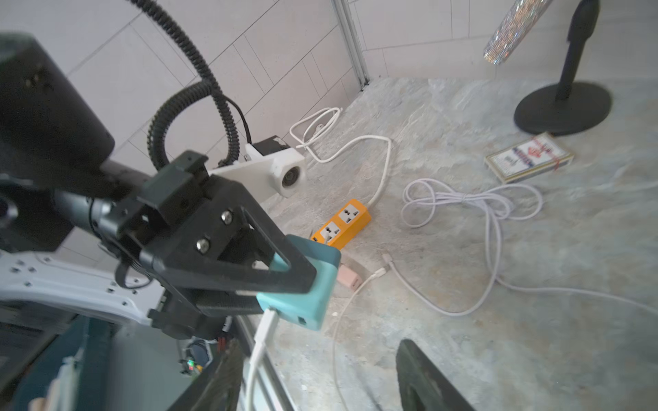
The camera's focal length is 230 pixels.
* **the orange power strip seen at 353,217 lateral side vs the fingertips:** Right
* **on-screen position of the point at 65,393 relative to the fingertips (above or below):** Below
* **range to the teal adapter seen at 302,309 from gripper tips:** 3.0cm
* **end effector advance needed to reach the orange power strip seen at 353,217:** 33.7cm
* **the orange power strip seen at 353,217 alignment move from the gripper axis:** Right by 6.3cm; down by 11.2cm
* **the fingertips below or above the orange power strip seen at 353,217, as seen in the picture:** Below
